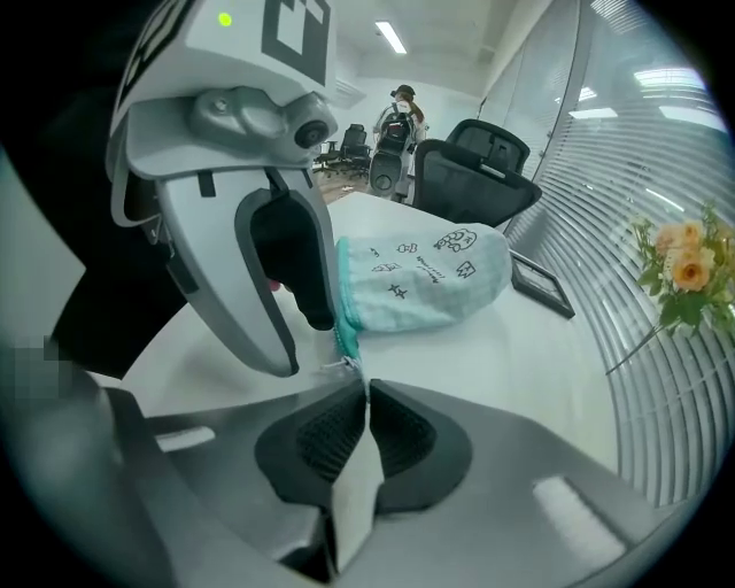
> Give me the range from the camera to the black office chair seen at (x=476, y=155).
45 centimetres
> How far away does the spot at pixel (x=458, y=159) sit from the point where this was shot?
48 centimetres
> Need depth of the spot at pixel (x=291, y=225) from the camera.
12 centimetres
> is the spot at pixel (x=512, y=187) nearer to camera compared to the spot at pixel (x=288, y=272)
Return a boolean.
false
